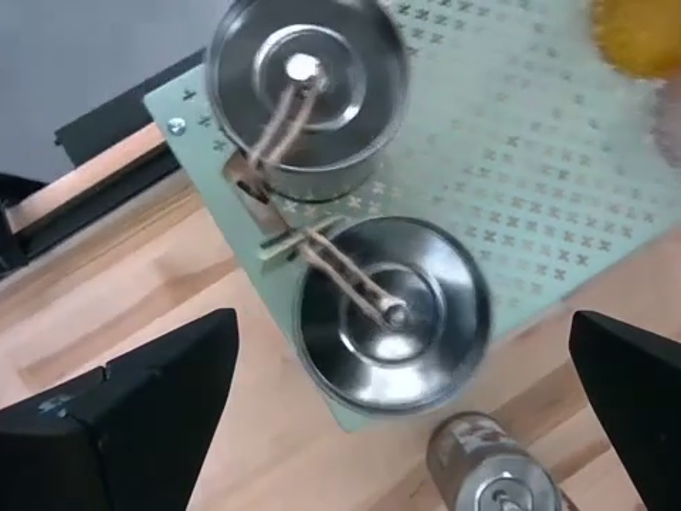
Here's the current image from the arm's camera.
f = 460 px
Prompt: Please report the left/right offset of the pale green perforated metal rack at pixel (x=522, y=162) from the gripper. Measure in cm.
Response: 8.1 cm to the right, more or less.

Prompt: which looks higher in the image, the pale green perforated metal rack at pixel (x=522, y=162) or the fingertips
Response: In the image, the pale green perforated metal rack at pixel (x=522, y=162) appears higher than the fingertips.

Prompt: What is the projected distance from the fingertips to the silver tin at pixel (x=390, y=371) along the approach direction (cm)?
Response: Roughly 4.7 cm.

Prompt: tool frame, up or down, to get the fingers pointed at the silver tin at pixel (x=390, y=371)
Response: Shift down.

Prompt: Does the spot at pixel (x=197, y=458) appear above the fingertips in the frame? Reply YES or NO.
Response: NO.

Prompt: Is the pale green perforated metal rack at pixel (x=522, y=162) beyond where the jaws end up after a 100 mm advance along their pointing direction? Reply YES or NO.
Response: YES

